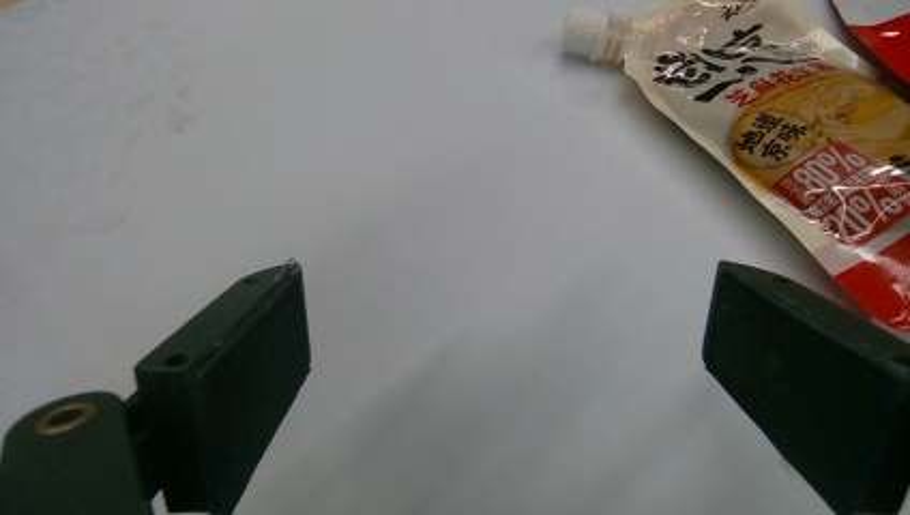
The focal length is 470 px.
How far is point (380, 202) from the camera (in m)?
0.17
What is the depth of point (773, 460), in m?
0.12
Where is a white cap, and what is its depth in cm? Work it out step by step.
Location: (595, 31)
Edge pixels: (563, 30), (622, 41)
Size in the image = √((622 − 563)² + (41 − 30)²) = 60 px
Physical size ≈ 2.5 cm
Depth = focal length × physical size ÷ size in the image = 470 × 2.5 ÷ 60 = 19.6 cm
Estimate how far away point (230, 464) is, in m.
0.07
